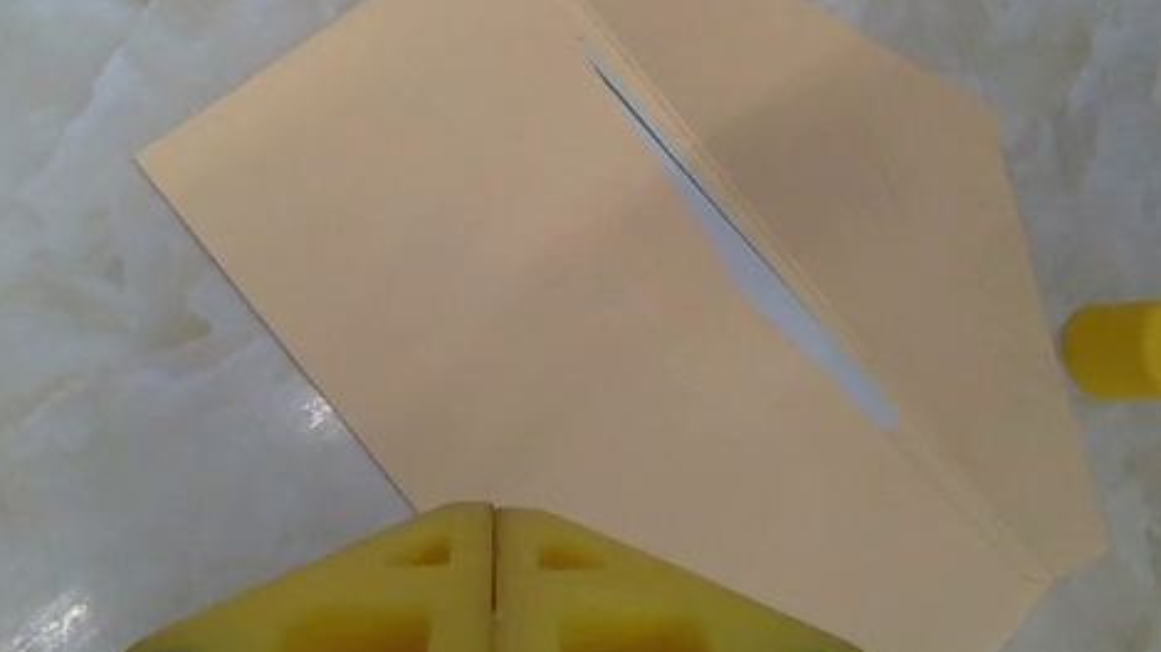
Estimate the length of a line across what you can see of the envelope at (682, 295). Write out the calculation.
Physical size ≈ 24.3 cm
Edge pixels: (273, 64), (1103, 533)
Apparent size = √((1103 − 273)² + (533 − 64)²) = 953 px
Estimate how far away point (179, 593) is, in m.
0.194
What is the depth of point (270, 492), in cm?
20.3
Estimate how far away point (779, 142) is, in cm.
25.0
